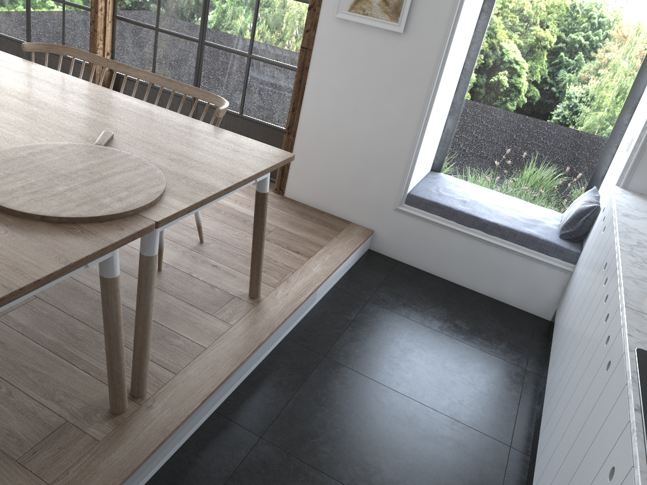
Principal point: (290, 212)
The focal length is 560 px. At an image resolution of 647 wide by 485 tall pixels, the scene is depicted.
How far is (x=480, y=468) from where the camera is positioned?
2208 mm

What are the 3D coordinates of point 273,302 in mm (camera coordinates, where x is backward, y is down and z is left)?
(-2734, 439, 84)

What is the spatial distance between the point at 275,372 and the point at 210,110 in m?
2.29

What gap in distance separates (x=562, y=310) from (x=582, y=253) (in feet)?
1.14

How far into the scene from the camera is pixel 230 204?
3.64 meters

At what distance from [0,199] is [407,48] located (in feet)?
7.81

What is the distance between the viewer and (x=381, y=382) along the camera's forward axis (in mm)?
2561

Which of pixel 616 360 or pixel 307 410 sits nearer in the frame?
pixel 616 360

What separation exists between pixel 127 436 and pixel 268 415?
23.5 inches

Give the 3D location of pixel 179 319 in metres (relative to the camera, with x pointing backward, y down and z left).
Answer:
(-2.48, 0.47, 0.50)

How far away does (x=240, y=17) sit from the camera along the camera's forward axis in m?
3.81

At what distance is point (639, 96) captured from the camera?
3.27 metres

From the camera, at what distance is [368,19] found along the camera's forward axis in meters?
3.25

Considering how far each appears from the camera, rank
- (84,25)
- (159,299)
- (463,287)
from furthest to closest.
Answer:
(84,25), (463,287), (159,299)

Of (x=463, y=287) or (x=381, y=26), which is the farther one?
(x=463, y=287)

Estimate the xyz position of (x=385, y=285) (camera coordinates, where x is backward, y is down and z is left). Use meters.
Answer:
(-3.34, 0.44, -0.57)

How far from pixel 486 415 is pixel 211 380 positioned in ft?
4.09

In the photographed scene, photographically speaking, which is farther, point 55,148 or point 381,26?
point 381,26

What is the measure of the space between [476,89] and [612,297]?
2.06m

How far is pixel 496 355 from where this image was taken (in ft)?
9.55

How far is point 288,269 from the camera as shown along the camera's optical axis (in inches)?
120

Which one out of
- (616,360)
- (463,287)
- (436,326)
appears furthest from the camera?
(463,287)

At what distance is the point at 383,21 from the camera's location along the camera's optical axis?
10.5 feet
